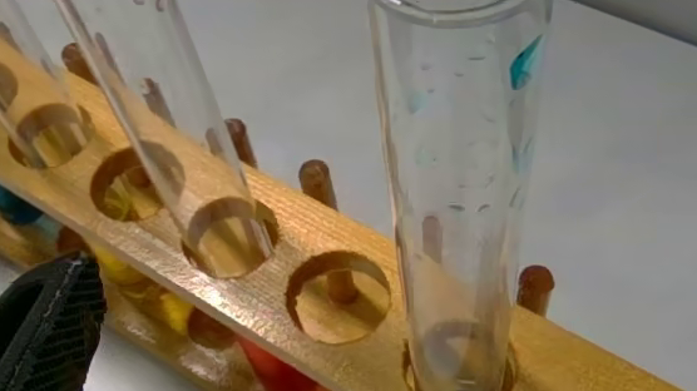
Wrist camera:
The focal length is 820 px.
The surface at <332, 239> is 0.088 m above the table.
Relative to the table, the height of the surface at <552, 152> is 0.000 m.
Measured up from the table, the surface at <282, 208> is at 0.088 m.
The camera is 0.234 m above the table.
